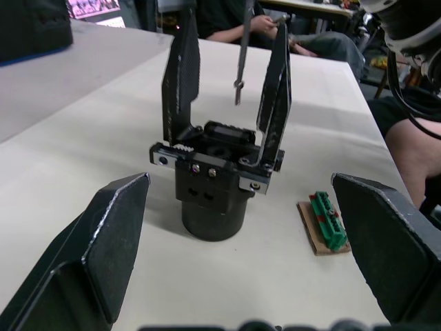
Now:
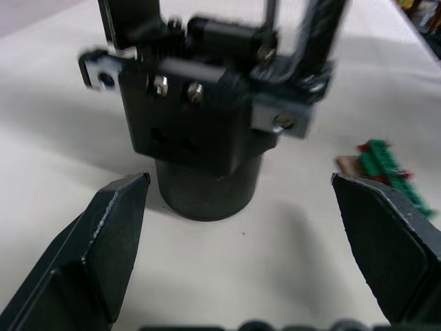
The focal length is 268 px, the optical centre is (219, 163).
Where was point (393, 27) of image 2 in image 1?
[349, 102]
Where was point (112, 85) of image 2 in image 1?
[166, 163]
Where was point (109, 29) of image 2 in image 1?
[168, 135]
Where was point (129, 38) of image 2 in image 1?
[177, 140]
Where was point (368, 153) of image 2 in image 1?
[315, 200]
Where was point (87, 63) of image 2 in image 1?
[154, 152]
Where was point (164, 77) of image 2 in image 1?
[197, 164]
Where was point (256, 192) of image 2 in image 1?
[243, 224]
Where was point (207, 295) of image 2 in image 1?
[213, 282]
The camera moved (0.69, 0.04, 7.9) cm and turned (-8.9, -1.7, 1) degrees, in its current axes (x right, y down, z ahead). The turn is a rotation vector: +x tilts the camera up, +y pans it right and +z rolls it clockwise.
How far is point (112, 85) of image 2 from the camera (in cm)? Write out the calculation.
Same point in image 1: (166, 163)
Lens distortion: small
With the camera's turn undone = (166, 163) rotated by (8.9, 1.7, -1) degrees = (173, 122)
Parallax in x = 173 - 112 = 61 px
Pixels from centre = 173 - 219 = -46 px
Depth = (focal length * move right - pixels from centre * move ahead) / parallax = (268 * 0.69 - (-46) * 7.9) / 61 = (184.92 - (-363.4)) / 61 = 548.32 / 61 = 9.0 cm
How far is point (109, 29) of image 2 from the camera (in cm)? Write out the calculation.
Same point in image 1: (168, 135)
Lens distortion: small
With the camera's turn undone = (168, 135) rotated by (8.9, 1.7, -1) degrees = (174, 93)
Parallax in x = 174 - 109 = 65 px
Pixels from centre = 174 - 219 = -45 px
Depth = (focal length * move right - pixels from centre * move ahead) / parallax = (268 * 0.69 - (-45) * 7.9) / 65 = (184.92 - (-355.5)) / 65 = 540.42 / 65 = 8.3 cm
